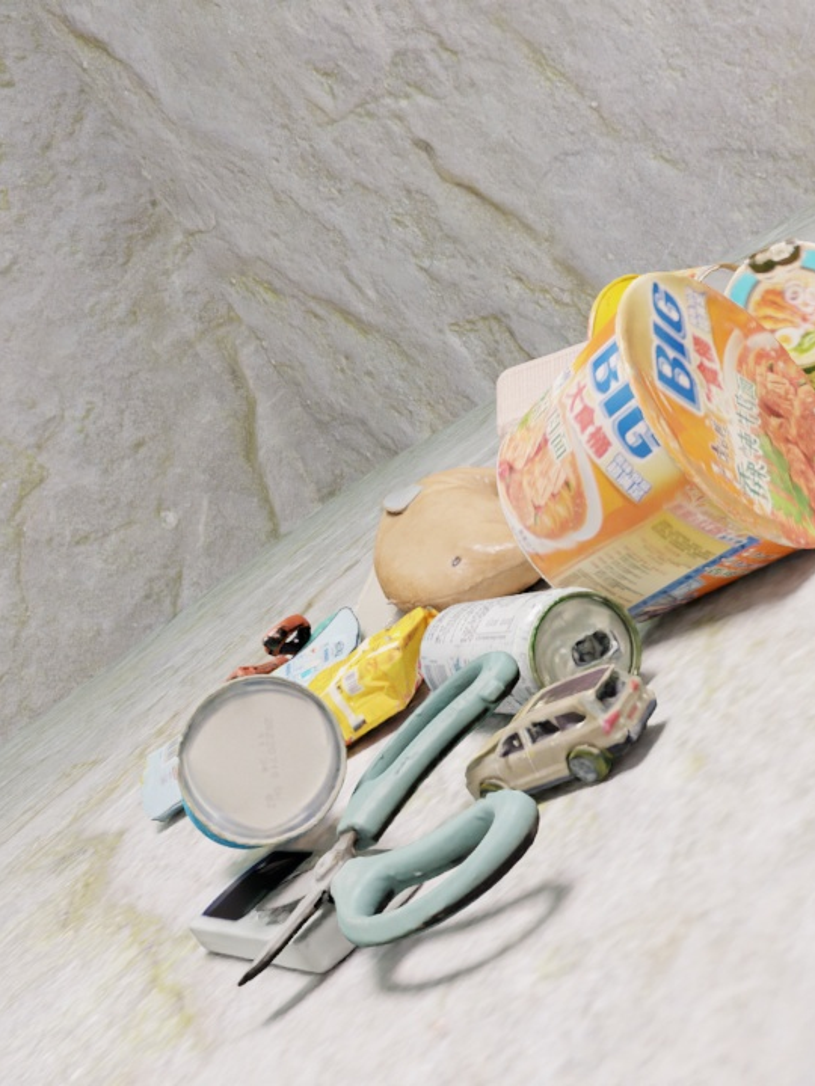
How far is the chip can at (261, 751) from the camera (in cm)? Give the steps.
Opposite edges: (261, 675), (261, 847)
Actual span parallel to the image plane: about 8.2 cm
Apparent span = 847 - 675 = 172 px
Focal length: about 1380 px
Depth = focal length * actual span / apparent span = 1380 * 8.2 / 172 = 65.8 cm
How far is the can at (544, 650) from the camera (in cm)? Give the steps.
Opposite edges: (419, 667), (639, 631)
Actual span parallel to the image plane: about 10.8 cm
Apparent span = sqrt((639 - 419)^2 + (667 - 631)^2) = 223 px
Depth = focal length * actual span / apparent span = 1380 * 10.8 / 223 = 66.8 cm
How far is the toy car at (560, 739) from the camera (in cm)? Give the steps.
Opposite edges: (477, 798), (613, 666)
Actual span parallel to the image plane: about 7.7 cm
Apparent span = sqrt((613 - 477)^2 + (798 - 666)^2) = 190 px
Depth = focal length * actual span / apparent span = 1380 * 7.7 / 190 = 55.9 cm
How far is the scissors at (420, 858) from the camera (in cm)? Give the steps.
Opposite edges: (509, 654), (245, 983)
Actual span parallel to the image plane: about 16.4 cm
Apparent span = sqrt((509 - 245)^2 + (983 - 654)^2) = 422 px
Depth = focal length * actual span / apparent span = 1380 * 16.4 / 422 = 53.6 cm
